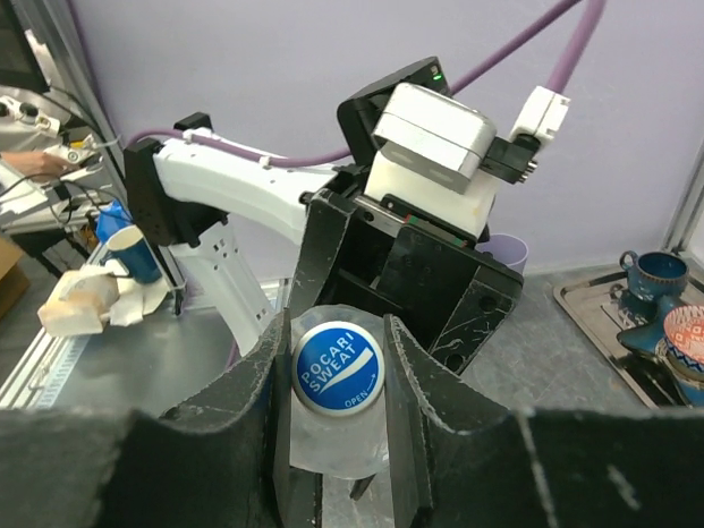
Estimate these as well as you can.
[request] What's the depth of the spot at pixel (x=451, y=110) in this frame (cm)?
[reply] 16.3 cm.
[request] distance camera the spot at pixel (x=40, y=287)
Measure in cm.
[reply] It's 241.7 cm away.
[request] Estimate the real-world distance between the spot at pixel (x=40, y=287) and the spot at pixel (x=673, y=51). Measure in cm.
[reply] That's roughly 285.8 cm.
